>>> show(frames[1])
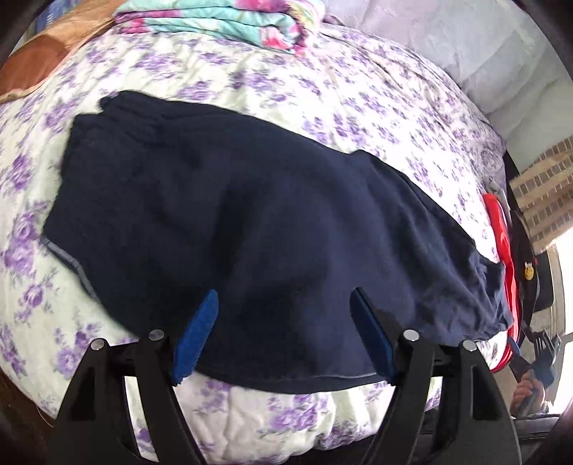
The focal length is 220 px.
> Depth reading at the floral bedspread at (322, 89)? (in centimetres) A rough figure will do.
29
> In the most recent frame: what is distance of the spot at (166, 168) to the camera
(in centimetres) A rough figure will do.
12
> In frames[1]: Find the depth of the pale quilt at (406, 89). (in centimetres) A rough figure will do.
51
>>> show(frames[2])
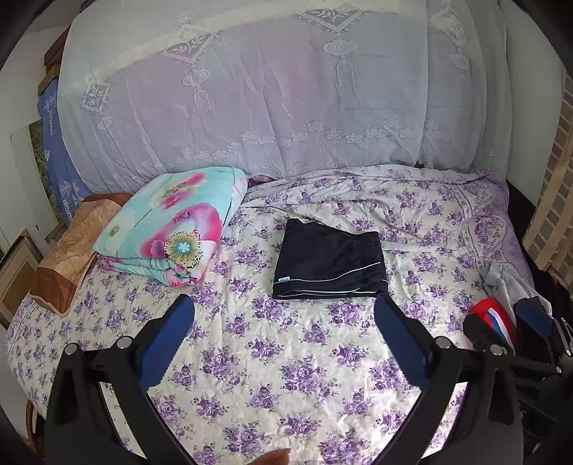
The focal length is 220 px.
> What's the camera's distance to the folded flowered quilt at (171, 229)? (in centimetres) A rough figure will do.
50
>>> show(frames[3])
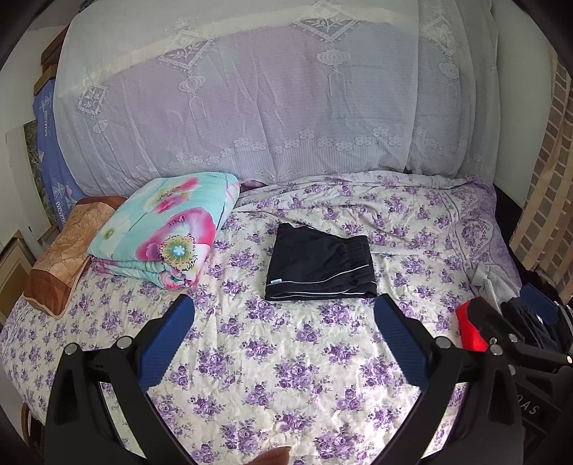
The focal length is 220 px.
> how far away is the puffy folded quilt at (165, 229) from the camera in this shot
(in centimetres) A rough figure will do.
52
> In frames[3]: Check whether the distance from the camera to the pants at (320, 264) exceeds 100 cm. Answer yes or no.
no
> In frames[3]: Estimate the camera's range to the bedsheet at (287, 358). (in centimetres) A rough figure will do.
38
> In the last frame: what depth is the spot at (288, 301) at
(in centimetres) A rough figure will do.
49
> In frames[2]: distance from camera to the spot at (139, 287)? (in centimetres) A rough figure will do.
49
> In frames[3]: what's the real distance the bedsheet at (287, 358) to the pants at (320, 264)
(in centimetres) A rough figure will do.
23
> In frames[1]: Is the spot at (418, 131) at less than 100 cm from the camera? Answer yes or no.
yes
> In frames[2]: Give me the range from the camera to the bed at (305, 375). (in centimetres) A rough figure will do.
34
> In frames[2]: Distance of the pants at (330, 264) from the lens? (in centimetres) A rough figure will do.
49
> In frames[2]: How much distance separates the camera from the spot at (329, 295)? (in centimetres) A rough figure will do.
47
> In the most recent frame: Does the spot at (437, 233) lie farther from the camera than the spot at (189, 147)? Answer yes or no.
no
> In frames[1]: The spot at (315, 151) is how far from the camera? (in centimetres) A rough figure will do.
16
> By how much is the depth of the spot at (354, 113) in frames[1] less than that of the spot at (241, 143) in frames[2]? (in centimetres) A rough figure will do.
37
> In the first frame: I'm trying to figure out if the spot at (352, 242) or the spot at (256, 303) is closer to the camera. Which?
spot at (256, 303)
